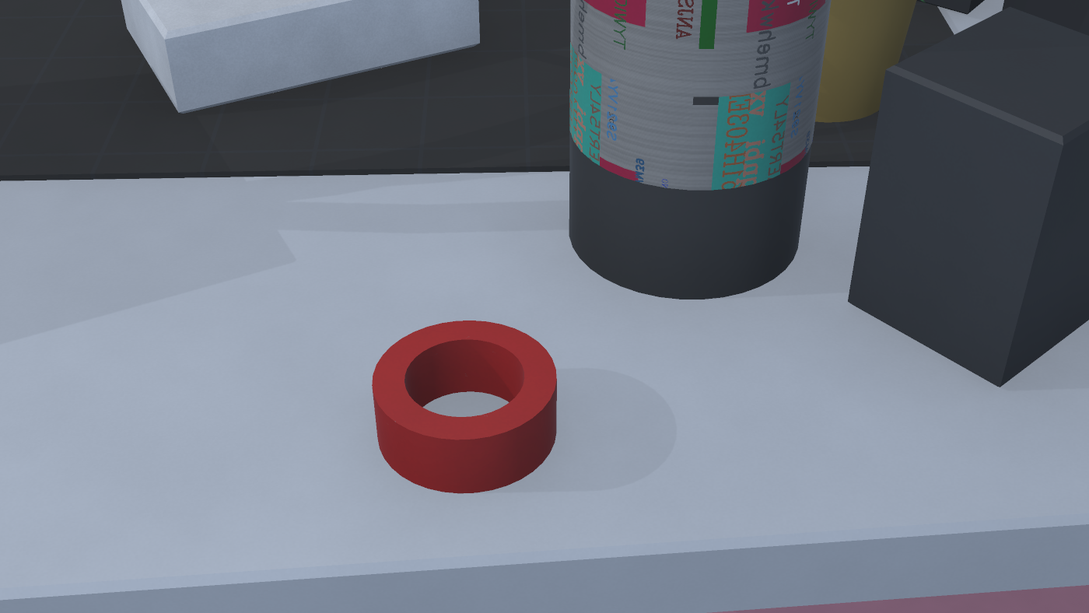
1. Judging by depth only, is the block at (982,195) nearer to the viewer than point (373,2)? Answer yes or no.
Yes.
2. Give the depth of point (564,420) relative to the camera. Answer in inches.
Point (564,420) sits about 14.8 inches away.
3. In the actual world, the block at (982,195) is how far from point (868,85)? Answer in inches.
Around 5.6 inches, point to point.
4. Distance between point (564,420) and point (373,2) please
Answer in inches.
Roughly 8.6 inches in a straight line.
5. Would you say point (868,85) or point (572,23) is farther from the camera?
It's point (868,85).
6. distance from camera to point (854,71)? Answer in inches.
Roughly 19.3 inches.
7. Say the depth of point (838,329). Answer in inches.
That's 16.1 inches.
